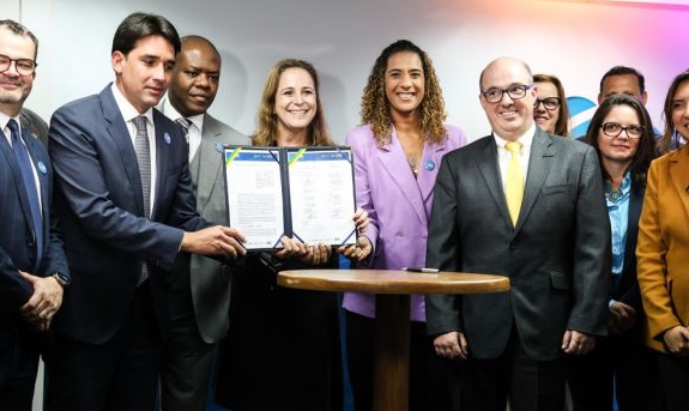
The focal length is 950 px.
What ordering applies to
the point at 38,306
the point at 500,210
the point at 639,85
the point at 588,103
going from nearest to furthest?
the point at 38,306
the point at 500,210
the point at 639,85
the point at 588,103

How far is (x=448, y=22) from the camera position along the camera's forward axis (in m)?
6.30

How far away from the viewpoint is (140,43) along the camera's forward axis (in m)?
3.60

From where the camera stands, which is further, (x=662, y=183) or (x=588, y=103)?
(x=588, y=103)

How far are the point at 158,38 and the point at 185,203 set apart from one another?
2.16 feet

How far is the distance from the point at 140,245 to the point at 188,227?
37cm

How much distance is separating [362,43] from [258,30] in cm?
69

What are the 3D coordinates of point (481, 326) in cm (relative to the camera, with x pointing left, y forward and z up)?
(-53, 374, -47)

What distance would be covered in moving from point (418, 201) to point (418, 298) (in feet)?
1.40

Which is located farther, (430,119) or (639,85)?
(639,85)

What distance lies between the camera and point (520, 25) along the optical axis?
6490 mm

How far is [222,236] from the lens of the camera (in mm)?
3579

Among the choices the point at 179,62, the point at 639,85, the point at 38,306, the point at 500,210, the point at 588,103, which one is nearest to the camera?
the point at 38,306

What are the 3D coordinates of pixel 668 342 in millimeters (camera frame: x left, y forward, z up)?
(-1284, 3840, -542)

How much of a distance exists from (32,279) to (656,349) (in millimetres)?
2455

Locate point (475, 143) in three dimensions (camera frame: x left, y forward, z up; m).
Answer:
(-0.55, 4.03, 0.26)

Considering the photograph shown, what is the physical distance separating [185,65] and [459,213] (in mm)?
1560

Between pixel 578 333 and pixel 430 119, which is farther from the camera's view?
pixel 430 119

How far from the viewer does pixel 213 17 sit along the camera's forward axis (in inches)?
225

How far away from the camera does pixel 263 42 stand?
5843 mm

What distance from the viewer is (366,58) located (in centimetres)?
608

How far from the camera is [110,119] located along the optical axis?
3.54 metres

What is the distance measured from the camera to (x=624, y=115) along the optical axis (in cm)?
431
